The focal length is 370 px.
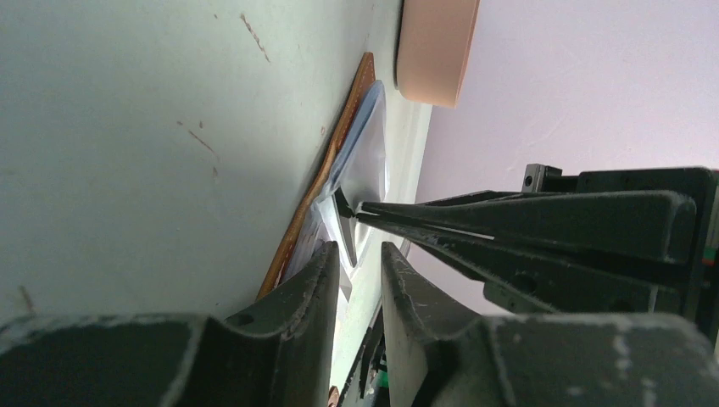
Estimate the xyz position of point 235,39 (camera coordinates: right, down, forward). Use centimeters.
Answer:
(-2.7, -3.5, 7.8)

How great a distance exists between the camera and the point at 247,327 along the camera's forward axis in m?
0.071

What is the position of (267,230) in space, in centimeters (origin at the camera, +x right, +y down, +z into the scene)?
(-2.9, 0.8, 11.2)

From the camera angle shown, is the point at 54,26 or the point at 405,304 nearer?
the point at 54,26

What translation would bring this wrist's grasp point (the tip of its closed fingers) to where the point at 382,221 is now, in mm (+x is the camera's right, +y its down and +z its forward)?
(12, -10, 23)

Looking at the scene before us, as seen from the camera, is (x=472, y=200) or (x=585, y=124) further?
(x=585, y=124)

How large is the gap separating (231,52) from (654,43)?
28.45 inches

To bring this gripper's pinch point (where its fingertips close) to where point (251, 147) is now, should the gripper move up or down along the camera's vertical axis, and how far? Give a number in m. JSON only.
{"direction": "up", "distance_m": 0.033}

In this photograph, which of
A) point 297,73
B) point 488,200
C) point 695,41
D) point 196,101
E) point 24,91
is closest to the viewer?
point 24,91

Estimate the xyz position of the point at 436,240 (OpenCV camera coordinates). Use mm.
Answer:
(33, 16, 160)

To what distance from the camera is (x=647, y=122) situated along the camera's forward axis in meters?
0.602

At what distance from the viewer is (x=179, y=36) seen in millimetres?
63

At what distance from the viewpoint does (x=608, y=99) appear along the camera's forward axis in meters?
0.607

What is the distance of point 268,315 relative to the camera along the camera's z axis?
7.5 centimetres

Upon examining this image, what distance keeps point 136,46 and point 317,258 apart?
8.0cm

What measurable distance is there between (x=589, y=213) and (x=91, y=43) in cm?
14.3

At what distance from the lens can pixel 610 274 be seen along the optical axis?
122 millimetres

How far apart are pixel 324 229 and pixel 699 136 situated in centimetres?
72.5

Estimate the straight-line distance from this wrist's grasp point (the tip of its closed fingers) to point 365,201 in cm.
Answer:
4.0

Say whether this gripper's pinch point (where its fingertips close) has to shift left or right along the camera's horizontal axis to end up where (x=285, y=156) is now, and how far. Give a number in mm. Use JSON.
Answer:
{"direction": "left", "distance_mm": 22}

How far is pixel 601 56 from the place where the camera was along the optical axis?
1.932 ft

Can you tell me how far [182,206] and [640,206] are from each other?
0.434 feet

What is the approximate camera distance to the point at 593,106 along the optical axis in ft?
2.020

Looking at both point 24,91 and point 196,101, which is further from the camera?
point 196,101

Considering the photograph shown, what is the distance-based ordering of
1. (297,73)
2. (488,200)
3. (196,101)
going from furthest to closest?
(488,200) > (297,73) > (196,101)

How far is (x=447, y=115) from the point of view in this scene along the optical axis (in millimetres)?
686

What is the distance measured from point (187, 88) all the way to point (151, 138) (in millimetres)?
12
